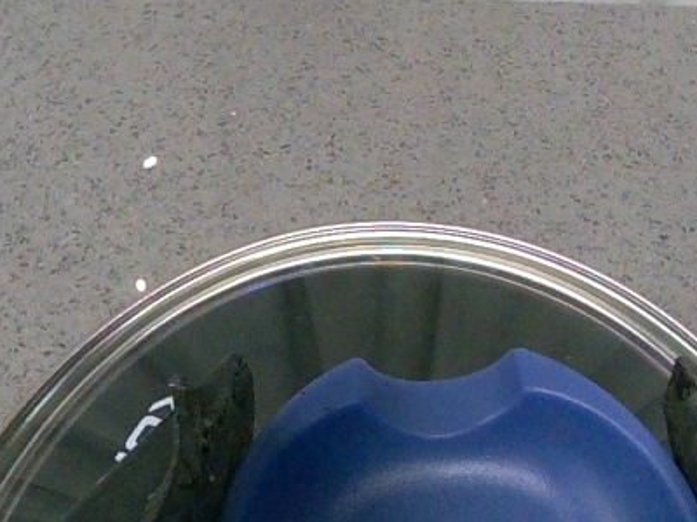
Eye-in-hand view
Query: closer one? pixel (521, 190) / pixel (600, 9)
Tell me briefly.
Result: Should be pixel (521, 190).
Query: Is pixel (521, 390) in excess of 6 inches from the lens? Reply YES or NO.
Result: NO
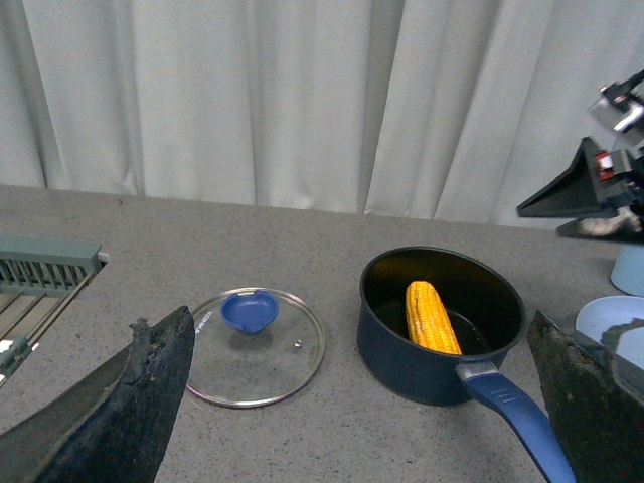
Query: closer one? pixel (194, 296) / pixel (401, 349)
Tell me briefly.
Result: Should be pixel (401, 349).
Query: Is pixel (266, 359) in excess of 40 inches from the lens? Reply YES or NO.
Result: NO
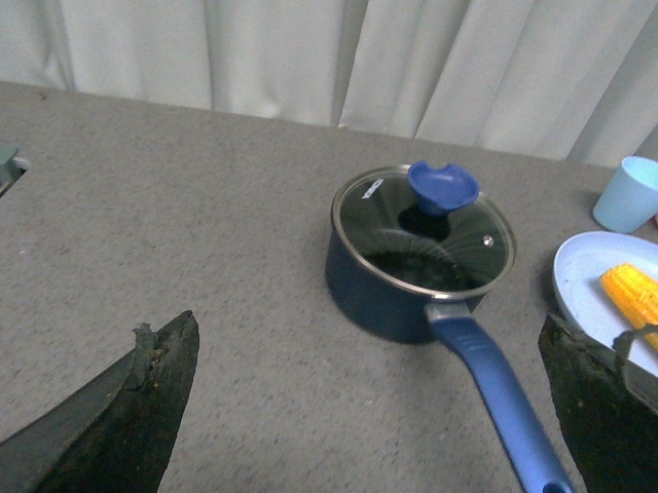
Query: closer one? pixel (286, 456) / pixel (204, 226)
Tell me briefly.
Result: Should be pixel (286, 456).
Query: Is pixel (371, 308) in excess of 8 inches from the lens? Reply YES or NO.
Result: YES
